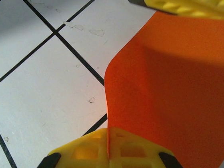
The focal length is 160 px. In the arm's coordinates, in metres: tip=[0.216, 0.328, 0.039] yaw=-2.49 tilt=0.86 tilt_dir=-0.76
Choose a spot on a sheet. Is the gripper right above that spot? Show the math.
Sheet: at (177, 80)
Going straight down, the gripper lands at: (115, 137)
Gap right in the picture ≈ 0.050 m
Gap up in the picture ≈ 0.040 m
Picture right, in the arm's axes = (cos(yaw), sin(yaw)) = (cos(-2.49), sin(-2.49)) = (-0.795, -0.606)
Picture up, in the arm's axes = (-sin(yaw), cos(yaw)) = (0.606, -0.795)
Move = gap right × picture right + gap up × picture up = 0.050 × (-0.795, -0.606) + 0.040 × (0.606, -0.795) = (-0.016, -0.062) m
New position = tip + move = (0.216, 0.328) + (-0.016, -0.062) = (0.200, 0.266) m
Distance to move = √((-0.016)² + (-0.062)²) = 0.064 m
Lined up (within 0.02 m)? 0.064 ≥ 0.02, so no
